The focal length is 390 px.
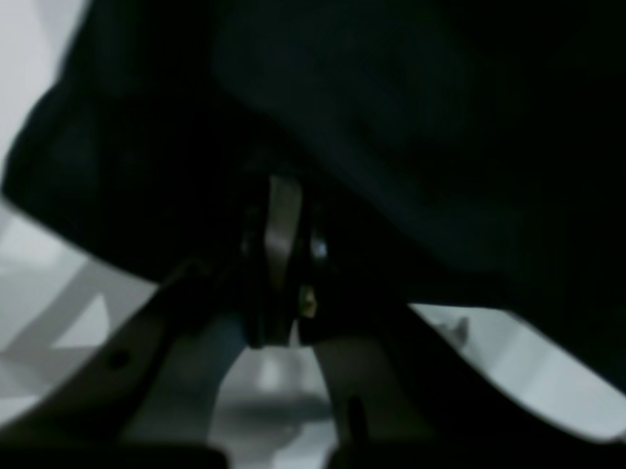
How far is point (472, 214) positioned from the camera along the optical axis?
126mm

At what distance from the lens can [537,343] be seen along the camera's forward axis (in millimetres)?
150

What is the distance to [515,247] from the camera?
13.2 cm

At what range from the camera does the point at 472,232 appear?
128 mm

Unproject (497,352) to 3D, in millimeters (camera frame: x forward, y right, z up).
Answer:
(149, 67, -44)

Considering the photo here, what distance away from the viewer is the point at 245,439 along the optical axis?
138 mm

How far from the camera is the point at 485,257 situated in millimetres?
131

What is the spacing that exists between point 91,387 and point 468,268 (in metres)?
0.11

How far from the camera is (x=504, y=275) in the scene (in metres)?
0.14

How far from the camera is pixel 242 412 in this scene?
0.439ft

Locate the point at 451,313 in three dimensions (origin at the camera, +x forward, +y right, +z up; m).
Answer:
(0.137, 0.047, -0.027)

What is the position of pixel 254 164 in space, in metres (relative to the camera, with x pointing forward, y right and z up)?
(0.105, -0.016, 0.019)

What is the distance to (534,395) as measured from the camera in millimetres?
160
